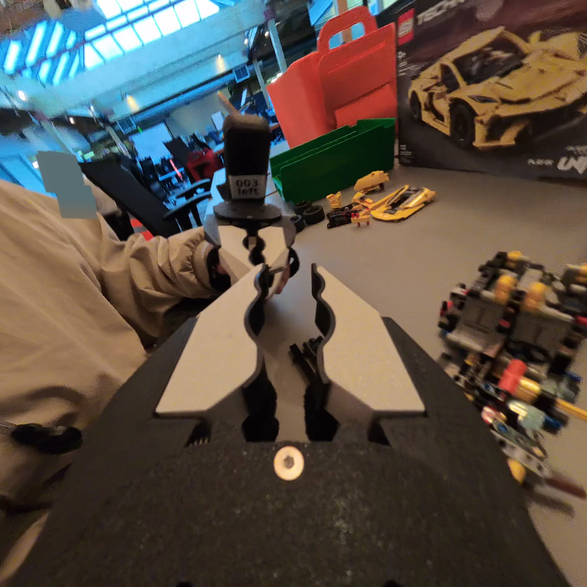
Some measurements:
### Compute the depth of the spot at pixel <49, 21> in camera coordinates. No need to be exact.
3.40 m

### How far does the green bin at pixel <336, 159> lie from the point of view of this shot? No need to be exact.
0.56 m

### In this picture, how far from the camera is the orange bag at pixel <336, 82>? No need to be exact.
0.66 m

### Which is closest to the camera between the spot at pixel <200, 328> and the car-kit box at pixel <492, 89>?
the spot at pixel <200, 328>

### Find the real distance, not the image one, between the car-kit box at pixel <492, 89> and the orange bag at pixel <336, 82>. No need to be exact.
0.43 m

### Which is nearest the camera out of the spot at pixel <357, 174> and the spot at pixel <140, 16>?
the spot at pixel <357, 174>

